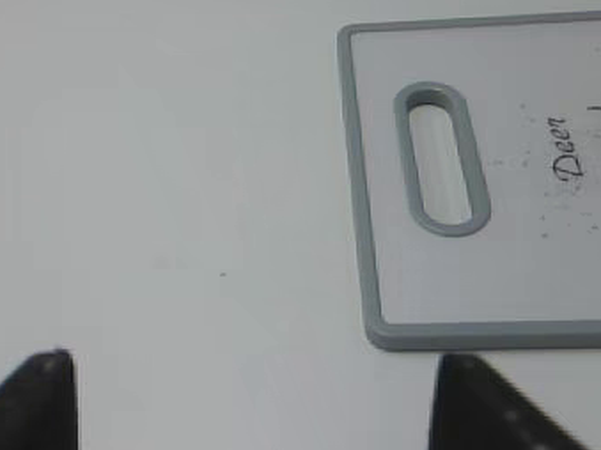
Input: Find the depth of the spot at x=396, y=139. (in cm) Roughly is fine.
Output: 48 centimetres
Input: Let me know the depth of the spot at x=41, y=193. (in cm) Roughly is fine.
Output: 46 centimetres
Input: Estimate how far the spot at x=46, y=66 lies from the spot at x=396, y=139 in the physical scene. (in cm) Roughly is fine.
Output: 22 centimetres
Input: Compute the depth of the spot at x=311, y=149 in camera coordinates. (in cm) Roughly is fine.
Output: 48 centimetres
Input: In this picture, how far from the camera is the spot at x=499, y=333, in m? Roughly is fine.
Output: 0.40 metres
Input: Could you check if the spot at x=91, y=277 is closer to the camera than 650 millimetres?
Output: yep
